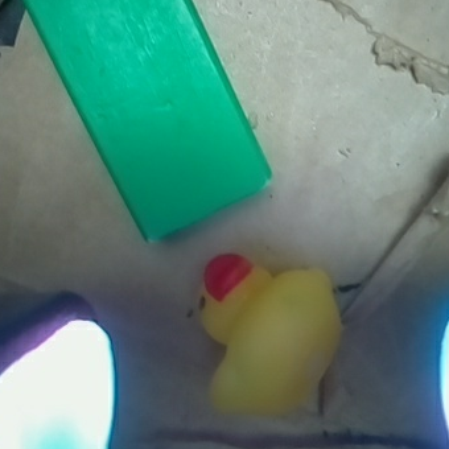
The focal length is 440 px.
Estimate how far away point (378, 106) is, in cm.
10.2
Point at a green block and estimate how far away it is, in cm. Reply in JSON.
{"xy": [139, 69], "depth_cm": 8.4}
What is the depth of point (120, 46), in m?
0.083
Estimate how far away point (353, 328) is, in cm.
10.3
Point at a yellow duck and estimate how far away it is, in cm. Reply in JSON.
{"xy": [271, 340], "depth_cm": 8.2}
